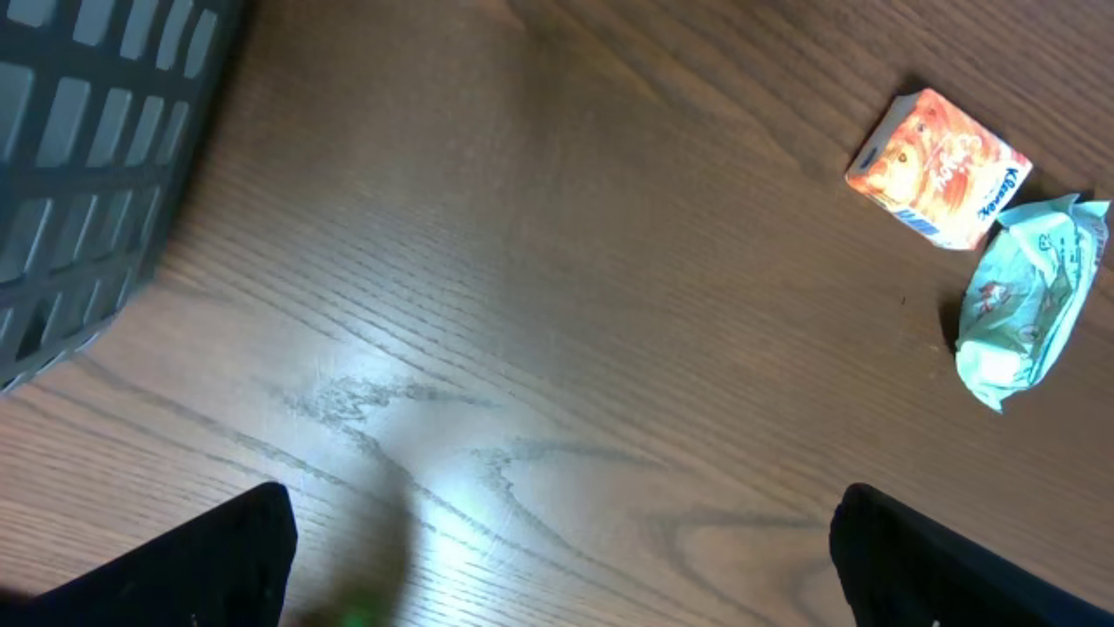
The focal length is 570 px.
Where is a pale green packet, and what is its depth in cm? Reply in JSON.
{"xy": [1038, 267], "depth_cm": 30.3}
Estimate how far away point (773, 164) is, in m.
0.299
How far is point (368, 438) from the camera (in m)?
0.306
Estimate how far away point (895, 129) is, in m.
0.277
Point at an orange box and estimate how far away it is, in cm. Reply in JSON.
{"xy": [937, 171], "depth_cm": 28.0}
